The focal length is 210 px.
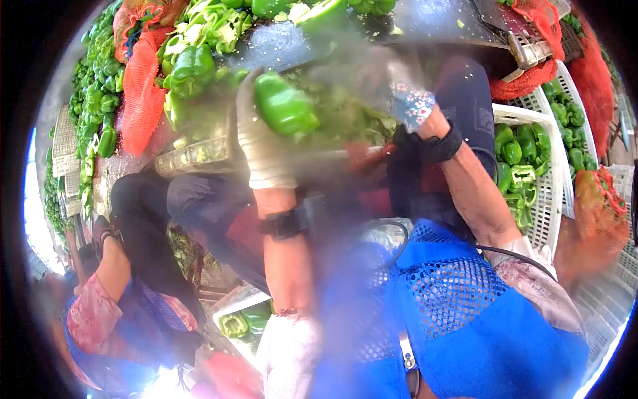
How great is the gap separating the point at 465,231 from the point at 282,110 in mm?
318

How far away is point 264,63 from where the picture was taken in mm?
272

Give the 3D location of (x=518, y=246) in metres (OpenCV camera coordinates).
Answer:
(0.216, 0.048, 0.167)

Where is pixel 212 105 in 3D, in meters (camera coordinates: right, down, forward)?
(-0.240, -0.195, 0.306)

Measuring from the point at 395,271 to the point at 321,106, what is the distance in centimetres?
36.6

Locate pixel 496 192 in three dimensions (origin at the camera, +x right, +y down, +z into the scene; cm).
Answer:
(20.6, -1.7, 20.4)

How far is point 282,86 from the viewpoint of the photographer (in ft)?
0.668

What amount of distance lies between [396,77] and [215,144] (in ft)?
1.116

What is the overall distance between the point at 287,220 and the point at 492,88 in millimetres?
607

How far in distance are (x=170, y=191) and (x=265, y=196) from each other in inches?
8.22

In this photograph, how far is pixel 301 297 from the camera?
0.919ft

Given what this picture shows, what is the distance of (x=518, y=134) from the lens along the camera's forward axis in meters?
0.381

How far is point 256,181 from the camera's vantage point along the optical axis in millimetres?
229

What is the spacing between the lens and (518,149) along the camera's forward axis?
0.366 meters

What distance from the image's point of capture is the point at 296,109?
0.706 feet

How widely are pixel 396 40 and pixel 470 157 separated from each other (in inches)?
8.95

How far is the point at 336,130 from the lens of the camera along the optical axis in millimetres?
405

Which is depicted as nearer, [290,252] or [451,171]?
[451,171]

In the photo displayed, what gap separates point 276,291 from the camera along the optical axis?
269mm
